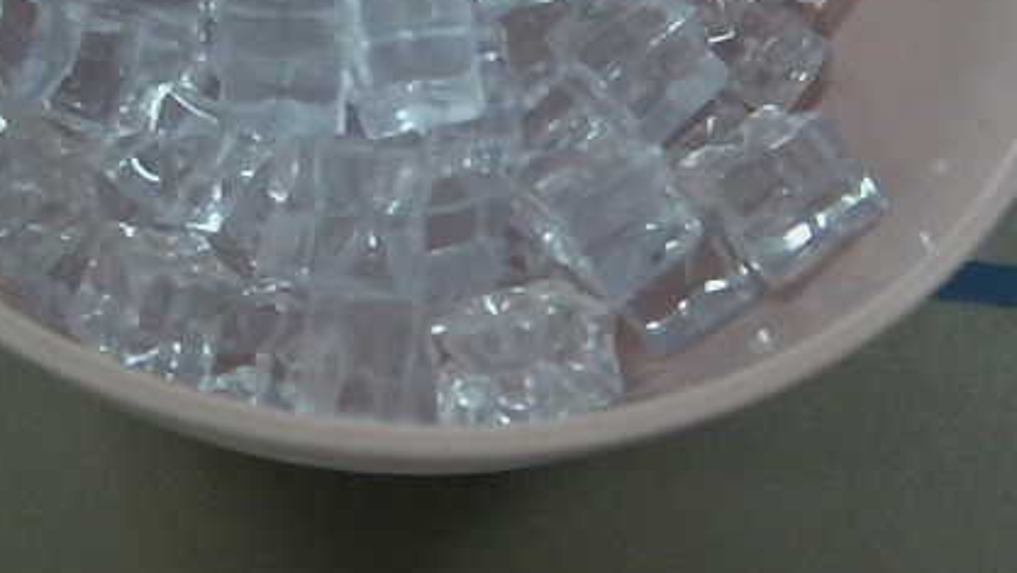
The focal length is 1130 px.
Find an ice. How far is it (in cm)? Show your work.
Position in the image: (525, 352)
Endpoints: (433, 366), (614, 341)
Span in the image = sqrt((614 - 433)**2 + (366 - 341)**2) = 183 px
Real span ~ 2.9 cm
Distance = focal length * real span / span in the image = 1130 * 2.9 / 183 = 17.9 cm
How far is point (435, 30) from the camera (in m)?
0.189
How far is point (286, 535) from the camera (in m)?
0.210
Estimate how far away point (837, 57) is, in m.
0.217
